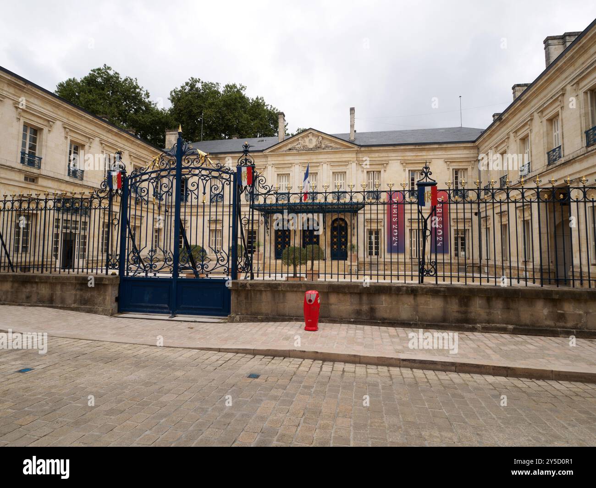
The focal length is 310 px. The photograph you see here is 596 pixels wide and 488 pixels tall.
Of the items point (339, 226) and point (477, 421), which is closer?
point (477, 421)

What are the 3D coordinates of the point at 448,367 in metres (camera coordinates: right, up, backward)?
(2.24, -1.84, -4.60)

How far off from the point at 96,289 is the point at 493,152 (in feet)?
78.4

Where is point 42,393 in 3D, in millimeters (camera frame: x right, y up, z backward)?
(-2893, -1692, -3496)

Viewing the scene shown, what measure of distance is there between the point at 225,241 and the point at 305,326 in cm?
1756

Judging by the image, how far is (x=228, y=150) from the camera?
94.1 feet

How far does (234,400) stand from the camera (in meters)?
3.42

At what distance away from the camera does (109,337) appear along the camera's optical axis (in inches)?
226

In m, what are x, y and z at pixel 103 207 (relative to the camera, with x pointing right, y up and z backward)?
(-4.81, 0.90, -7.64)

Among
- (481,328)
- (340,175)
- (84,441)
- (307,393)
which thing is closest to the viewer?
(84,441)

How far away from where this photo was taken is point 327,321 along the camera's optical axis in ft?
23.0

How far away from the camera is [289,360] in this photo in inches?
193

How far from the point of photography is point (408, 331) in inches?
249

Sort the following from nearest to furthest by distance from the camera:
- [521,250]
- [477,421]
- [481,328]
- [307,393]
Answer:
[477,421] → [307,393] → [481,328] → [521,250]

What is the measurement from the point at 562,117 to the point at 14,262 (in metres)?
24.8

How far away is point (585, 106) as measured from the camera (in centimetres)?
1250

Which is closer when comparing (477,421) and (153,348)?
(477,421)

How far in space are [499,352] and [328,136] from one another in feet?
78.2

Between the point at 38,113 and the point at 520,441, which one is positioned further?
the point at 38,113

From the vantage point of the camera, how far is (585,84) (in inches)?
486

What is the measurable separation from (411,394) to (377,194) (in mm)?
4220

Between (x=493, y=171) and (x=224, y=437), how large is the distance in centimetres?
2437

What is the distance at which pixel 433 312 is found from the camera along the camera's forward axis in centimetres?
656
